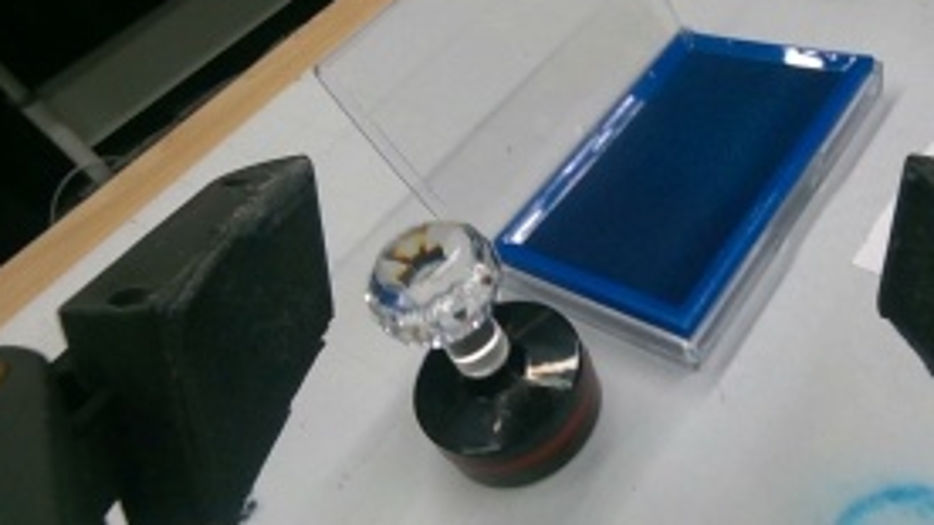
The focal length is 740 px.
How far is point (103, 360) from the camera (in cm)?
6.7
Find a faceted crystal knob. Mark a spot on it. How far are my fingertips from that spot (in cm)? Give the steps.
Where the fingertips would meet: at (601, 216), depth ≈ 10.8 cm
Faceted crystal knob: at (434, 272), depth ≈ 17.5 cm
Forward = object depth - fingertip depth = 17.5 - 10.8 = 6.7 cm
Right of the fingertips ≈ -3.7 cm
Down from the fingertips ≈ 1.0 cm
Total distance = sqrt(forward^2 + right^2 + down^2) = sqrt(6.7^2 + (-3.7)^2 + 1.0^2) = 7.7 cm
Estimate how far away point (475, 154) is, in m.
0.272
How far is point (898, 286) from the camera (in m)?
0.100
